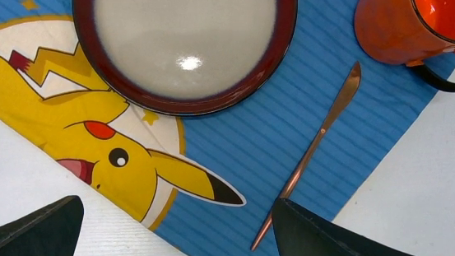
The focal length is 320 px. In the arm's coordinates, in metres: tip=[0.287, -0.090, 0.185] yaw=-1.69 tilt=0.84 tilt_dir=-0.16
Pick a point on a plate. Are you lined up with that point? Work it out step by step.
Plate: at (184, 30)
Going straight down, the gripper lands at: (175, 177)
Gap right in the image ≈ 0.007 m
Gap up in the image ≈ 0.140 m
Image right, in the arm's axes = (cos(yaw), sin(yaw)) = (cos(-1.69), sin(-1.69)) = (-0.119, -0.993)
Image up, in the arm's axes = (-sin(yaw), cos(yaw)) = (0.993, -0.119)
Move = gap right × image right + gap up × image up = 0.007 × (-0.119, -0.993) + 0.140 × (0.993, -0.119) = (0.138, -0.024) m
New position = tip + move = (0.287, -0.090) + (0.138, -0.024) = (0.425, -0.114) m
Length of the move = √(0.138² + (-0.024)²) = 0.140 m
Lined up (within 0.02 m)? 0.140 ≥ 0.02, so no
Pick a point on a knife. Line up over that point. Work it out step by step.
Knife: at (312, 150)
Going straight down, the gripper lands at: (175, 177)
Gap right in the image ≈ 0.135 m
Gap up in the image ≈ 0.028 m
Image right, in the arm's axes = (cos(yaw), sin(yaw)) = (cos(-1.69), sin(-1.69)) = (-0.119, -0.993)
Image up, in the arm's axes = (-sin(yaw), cos(yaw)) = (0.993, -0.119)
Move = gap right × image right + gap up × image up = 0.135 × (-0.119, -0.993) + 0.028 × (0.993, -0.119) = (0.012, -0.137) m
New position = tip + move = (0.287, -0.090) + (0.012, -0.137) = (0.299, -0.227) m
Length of the move = √(0.012² + (-0.137)²) = 0.138 m
Lined up already (within 0.02 m)? 0.138 ≥ 0.02, so no
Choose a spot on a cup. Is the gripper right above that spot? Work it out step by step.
Cup: at (402, 17)
Going straight down, the gripper lands at: (175, 177)
Gap right in the image ≈ 0.173 m
Gap up in the image ≈ 0.128 m
Image right, in the arm's axes = (cos(yaw), sin(yaw)) = (cos(-1.69), sin(-1.69)) = (-0.119, -0.993)
Image up, in the arm's axes = (-sin(yaw), cos(yaw)) = (0.993, -0.119)
Move = gap right × image right + gap up × image up = 0.173 × (-0.119, -0.993) + 0.128 × (0.993, -0.119) = (0.107, -0.187) m
New position = tip + move = (0.287, -0.090) + (0.107, -0.187) = (0.394, -0.277) m
Length of the move = √(0.107² + (-0.187)²) = 0.215 m
Lined up (within 0.02 m)? 0.215 ≥ 0.02, so no
